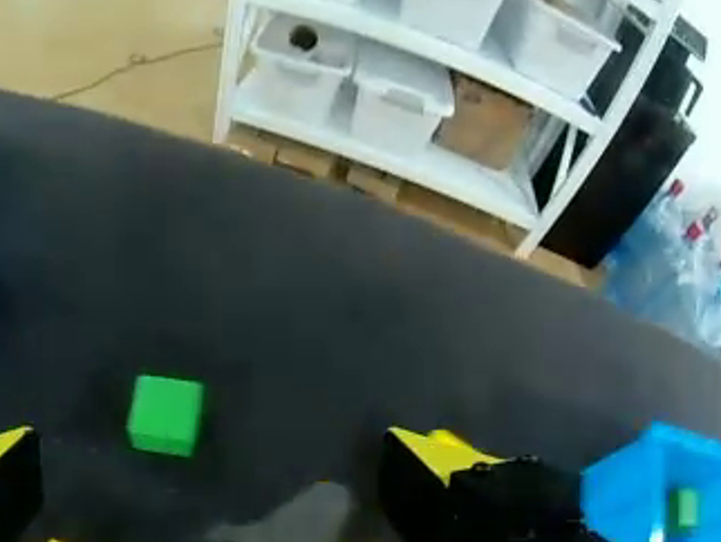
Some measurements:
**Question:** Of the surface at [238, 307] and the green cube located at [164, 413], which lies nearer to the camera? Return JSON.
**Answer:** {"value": "green cube located at [164, 413]"}

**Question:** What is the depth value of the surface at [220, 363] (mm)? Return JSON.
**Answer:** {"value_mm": 244}

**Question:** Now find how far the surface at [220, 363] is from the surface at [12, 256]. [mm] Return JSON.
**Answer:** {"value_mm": 150}

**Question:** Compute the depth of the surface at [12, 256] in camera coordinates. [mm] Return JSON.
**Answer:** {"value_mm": 235}

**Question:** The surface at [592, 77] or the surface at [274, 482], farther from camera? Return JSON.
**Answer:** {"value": "surface at [592, 77]"}

